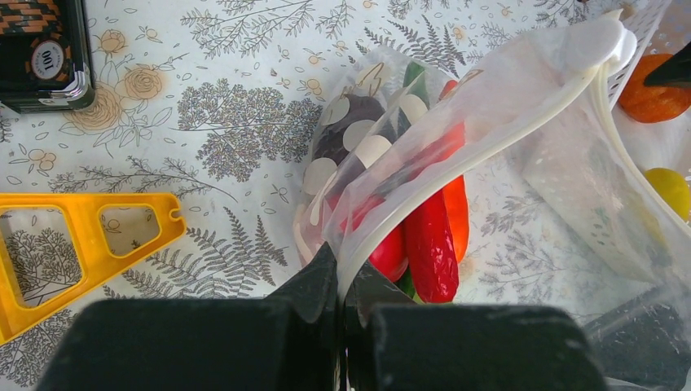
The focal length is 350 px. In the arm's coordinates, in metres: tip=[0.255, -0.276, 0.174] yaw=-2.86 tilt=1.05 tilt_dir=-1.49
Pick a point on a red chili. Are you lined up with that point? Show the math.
Red chili: pixel (429, 236)
Going straight down, the gripper lands at: (282, 246)
Offset right in the picture ≈ 0.071 m
Offset up in the picture ≈ 0.005 m
Picture right, in the arm's axes = (cos(yaw), sin(yaw)) = (cos(-2.86), sin(-2.86)) = (-0.961, -0.278)
Picture up, in the arm's axes = (-sin(yaw), cos(yaw)) = (0.278, -0.961)
Move = offset right × picture right + offset up × picture up = 0.071 × (-0.961, -0.278) + 0.005 × (0.278, -0.961) = (-0.067, -0.025) m
New position = tip + move = (0.255, -0.276) + (-0.067, -0.025) = (0.188, -0.301) m
Distance to move = √((-0.067)² + (-0.025)²) = 0.072 m
Lined up (within 0.02 m)? 0.072 ≥ 0.02, so no
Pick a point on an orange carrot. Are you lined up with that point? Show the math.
Orange carrot: pixel (456, 213)
Going straight down, the gripper lands at: (282, 246)
Offset right in the picture ≈ 0.104 m
Offset up in the picture ≈ 0.022 m
Picture right, in the arm's axes = (cos(yaw), sin(yaw)) = (cos(-2.86), sin(-2.86)) = (-0.961, -0.278)
Picture up, in the arm's axes = (-sin(yaw), cos(yaw)) = (0.278, -0.961)
Move = offset right × picture right + offset up × picture up = 0.104 × (-0.961, -0.278) + 0.022 × (0.278, -0.961) = (-0.094, -0.050) m
New position = tip + move = (0.255, -0.276) + (-0.094, -0.050) = (0.161, -0.326) m
Distance to move = √((-0.094)² + (-0.050)²) = 0.106 m
Lined up (within 0.02 m)? 0.106 ≥ 0.02, so no
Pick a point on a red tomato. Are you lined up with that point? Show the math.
Red tomato: pixel (390, 255)
Going straight down, the gripper lands at: (282, 246)
Offset right in the picture ≈ 0.049 m
Offset up in the picture ≈ -0.006 m
Picture right, in the arm's axes = (cos(yaw), sin(yaw)) = (cos(-2.86), sin(-2.86)) = (-0.961, -0.278)
Picture up, in the arm's axes = (-sin(yaw), cos(yaw)) = (0.278, -0.961)
Move = offset right × picture right + offset up × picture up = 0.049 × (-0.961, -0.278) + (-0.006) × (0.278, -0.961) = (-0.049, -0.008) m
New position = tip + move = (0.255, -0.276) + (-0.049, -0.008) = (0.206, -0.284) m
Distance to move = √((-0.049)² + (-0.008)²) = 0.050 m
Lined up (within 0.02 m)? 0.050 ≥ 0.02, so no
